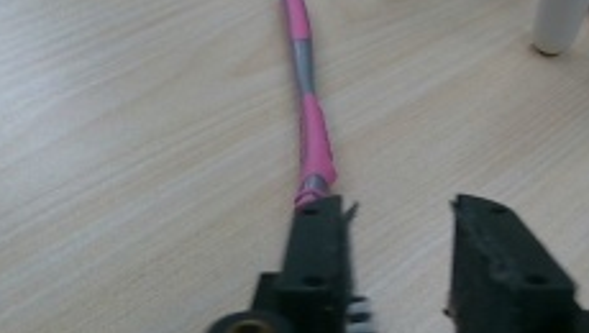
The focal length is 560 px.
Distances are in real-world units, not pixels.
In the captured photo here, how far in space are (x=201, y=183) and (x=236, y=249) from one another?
1.16 inches

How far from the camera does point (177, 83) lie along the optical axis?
0.22m

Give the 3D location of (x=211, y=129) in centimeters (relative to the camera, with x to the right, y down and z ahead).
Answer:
(-2.8, -1.3, 19.9)

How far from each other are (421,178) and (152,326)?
9.3cm

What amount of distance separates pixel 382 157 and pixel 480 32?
8.8 cm

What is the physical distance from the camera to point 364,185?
0.18 m

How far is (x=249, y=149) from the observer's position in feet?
0.63

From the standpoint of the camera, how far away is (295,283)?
7.6 centimetres

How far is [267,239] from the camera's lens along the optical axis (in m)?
0.17

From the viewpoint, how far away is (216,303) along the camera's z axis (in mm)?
151

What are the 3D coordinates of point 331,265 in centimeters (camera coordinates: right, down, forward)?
(0.6, 1.4, 8.0)

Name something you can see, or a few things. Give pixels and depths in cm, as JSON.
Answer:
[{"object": "pink toothbrush", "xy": [308, 113], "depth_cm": 19.2}]

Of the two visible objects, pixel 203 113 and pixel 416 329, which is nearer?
pixel 416 329

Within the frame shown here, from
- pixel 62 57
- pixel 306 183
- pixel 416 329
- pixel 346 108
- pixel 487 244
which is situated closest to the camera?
pixel 487 244

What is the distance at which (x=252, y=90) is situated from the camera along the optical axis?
21.2 centimetres

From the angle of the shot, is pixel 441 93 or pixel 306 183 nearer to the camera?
pixel 306 183

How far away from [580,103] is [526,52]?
3.5 cm

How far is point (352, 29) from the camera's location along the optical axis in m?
0.24
